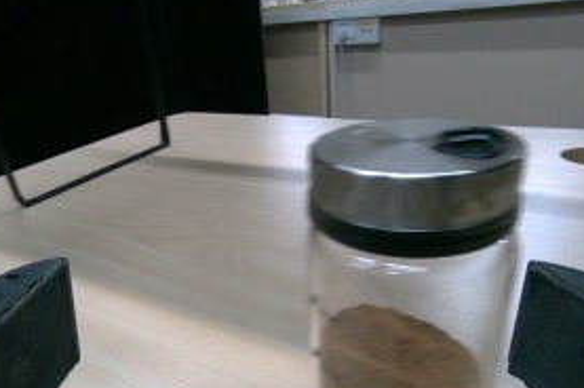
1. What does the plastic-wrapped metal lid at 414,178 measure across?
Approximately 1.9in.
